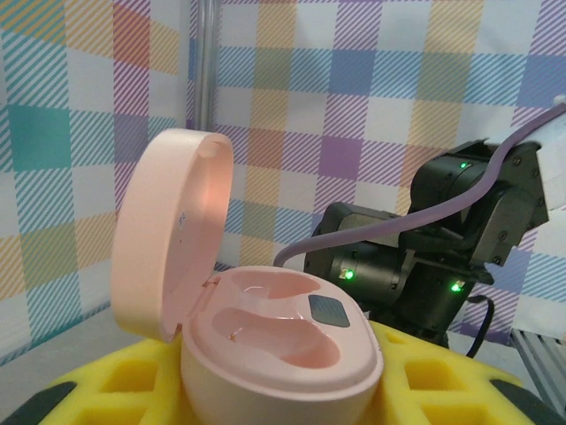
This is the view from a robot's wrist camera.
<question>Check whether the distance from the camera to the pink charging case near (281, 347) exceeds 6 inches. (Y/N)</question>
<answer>N</answer>
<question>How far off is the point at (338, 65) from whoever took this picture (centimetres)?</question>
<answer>72.3 centimetres or so.</answer>
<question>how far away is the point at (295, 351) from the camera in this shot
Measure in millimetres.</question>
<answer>Roughly 67 millimetres from the viewpoint.</answer>
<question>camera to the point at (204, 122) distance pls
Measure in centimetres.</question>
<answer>Maybe 81.9 centimetres.</answer>
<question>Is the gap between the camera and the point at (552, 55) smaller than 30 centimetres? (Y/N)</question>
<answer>N</answer>
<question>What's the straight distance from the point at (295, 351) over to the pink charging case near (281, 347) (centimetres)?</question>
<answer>Looks like 0.3 centimetres.</answer>
